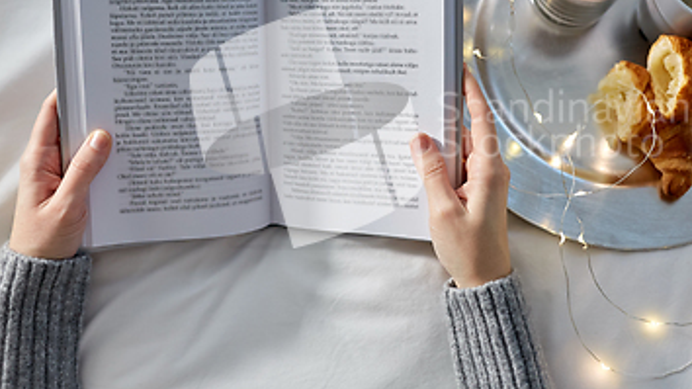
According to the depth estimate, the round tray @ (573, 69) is 52.6 centimetres from the camera.
